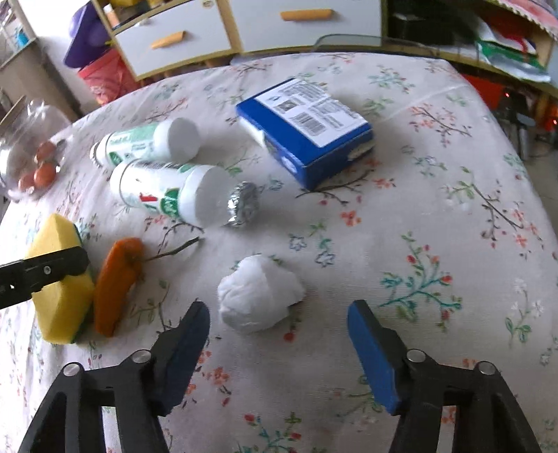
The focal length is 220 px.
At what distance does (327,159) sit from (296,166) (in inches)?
0.71

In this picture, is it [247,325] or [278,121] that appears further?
[278,121]

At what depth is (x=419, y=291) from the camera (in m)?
0.103

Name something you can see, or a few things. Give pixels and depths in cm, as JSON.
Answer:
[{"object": "orange peel", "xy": [117, 284], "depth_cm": 11.8}]

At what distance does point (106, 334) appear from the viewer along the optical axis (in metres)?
0.116

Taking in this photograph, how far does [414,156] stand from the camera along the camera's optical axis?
0.456 ft

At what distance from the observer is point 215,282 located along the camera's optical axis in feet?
0.411

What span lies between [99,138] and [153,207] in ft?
0.768

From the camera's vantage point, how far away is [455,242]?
0.109 meters

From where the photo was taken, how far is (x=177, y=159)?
16.0cm

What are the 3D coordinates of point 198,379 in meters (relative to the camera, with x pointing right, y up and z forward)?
(-0.041, -0.073, 0.102)

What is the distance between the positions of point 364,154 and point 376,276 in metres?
0.081

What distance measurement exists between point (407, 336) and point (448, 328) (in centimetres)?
2.3

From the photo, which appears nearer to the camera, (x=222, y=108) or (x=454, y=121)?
(x=454, y=121)

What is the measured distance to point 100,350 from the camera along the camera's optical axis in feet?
0.381

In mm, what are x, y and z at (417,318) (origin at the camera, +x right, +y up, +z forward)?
(65, -40, 97)

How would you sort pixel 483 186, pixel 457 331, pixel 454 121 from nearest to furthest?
pixel 457 331 < pixel 483 186 < pixel 454 121

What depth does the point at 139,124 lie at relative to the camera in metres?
0.228
